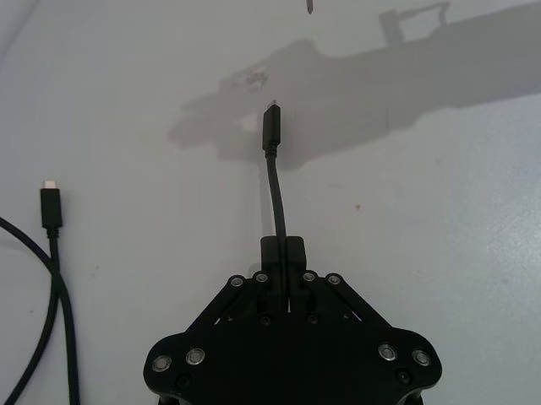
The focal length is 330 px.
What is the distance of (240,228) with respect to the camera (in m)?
0.204

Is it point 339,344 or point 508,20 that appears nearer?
point 339,344

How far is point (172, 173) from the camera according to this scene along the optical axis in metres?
0.229

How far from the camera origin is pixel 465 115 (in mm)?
207

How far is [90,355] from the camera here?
182mm

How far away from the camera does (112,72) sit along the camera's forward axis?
293 millimetres

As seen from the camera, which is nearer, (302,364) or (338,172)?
(302,364)

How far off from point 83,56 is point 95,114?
0.085 meters

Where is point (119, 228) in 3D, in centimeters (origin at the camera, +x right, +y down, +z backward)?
(-10.0, 2.0, -21.9)

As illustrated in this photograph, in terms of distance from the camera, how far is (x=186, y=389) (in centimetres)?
9.2

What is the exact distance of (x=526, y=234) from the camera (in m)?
0.171

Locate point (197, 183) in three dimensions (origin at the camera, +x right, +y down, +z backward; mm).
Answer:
(-50, -9, -222)

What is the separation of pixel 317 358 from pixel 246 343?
2.3cm

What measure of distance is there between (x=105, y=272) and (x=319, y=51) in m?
0.218

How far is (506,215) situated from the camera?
177mm

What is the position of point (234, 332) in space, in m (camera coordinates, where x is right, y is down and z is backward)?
(-0.012, 0.044, -0.109)

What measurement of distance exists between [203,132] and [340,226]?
120 mm

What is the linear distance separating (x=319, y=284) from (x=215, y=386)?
0.068 meters

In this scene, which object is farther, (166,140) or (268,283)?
(166,140)

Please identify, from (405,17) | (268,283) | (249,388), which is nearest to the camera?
(249,388)

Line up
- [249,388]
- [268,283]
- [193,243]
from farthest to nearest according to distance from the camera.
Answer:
[193,243] → [268,283] → [249,388]

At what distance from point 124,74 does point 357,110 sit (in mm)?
202

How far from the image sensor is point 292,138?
8.77 inches
